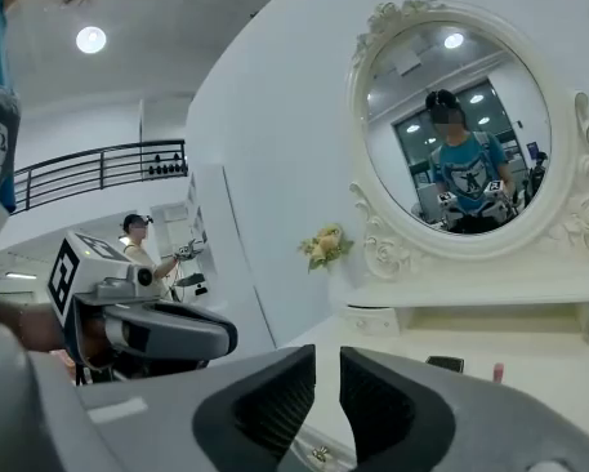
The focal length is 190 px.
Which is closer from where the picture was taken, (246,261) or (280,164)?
(280,164)

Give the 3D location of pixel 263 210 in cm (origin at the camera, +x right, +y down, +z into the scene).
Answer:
(-18.5, -15.0, 116.7)

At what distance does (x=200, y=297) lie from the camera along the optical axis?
8.441ft

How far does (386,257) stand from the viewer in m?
0.495

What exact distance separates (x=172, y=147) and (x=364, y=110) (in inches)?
168.48

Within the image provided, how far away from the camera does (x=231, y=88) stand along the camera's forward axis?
1.296 meters

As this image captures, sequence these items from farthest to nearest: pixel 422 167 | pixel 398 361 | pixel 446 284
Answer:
pixel 422 167 > pixel 446 284 > pixel 398 361

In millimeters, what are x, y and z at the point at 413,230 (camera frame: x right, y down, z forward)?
(291, -19, 426)

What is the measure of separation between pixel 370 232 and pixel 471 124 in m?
0.389

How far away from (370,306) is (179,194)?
4.026 meters

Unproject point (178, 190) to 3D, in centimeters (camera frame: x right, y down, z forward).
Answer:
(-221.6, -88.4, 352.2)

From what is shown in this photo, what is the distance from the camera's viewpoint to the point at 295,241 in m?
0.947

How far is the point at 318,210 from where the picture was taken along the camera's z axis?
30.17 inches

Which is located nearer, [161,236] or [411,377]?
[411,377]

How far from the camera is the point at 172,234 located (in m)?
3.406

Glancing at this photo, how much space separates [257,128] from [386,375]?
1.226 m

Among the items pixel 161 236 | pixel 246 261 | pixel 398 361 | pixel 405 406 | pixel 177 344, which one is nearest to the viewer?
pixel 405 406

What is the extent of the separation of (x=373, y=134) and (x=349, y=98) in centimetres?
12.9

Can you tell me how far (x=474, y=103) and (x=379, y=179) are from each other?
312 millimetres

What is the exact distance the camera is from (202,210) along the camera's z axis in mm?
1504

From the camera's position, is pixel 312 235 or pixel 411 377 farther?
pixel 312 235

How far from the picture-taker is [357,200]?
557mm

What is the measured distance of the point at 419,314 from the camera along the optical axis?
0.421m
